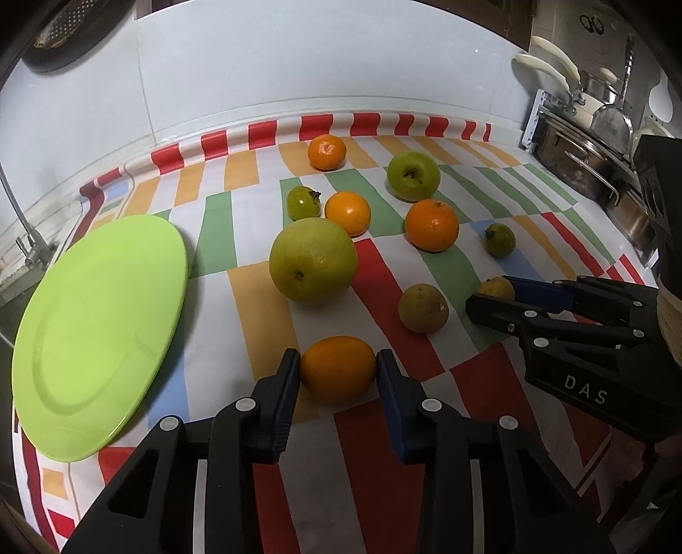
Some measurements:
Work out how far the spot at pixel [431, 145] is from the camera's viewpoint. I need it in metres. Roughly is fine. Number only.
0.34
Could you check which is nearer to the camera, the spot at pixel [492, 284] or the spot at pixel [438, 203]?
spot at pixel [492, 284]
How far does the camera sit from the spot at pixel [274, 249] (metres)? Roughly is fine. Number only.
0.14
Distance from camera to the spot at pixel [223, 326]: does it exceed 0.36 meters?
No
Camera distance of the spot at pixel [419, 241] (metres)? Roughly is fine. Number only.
0.18
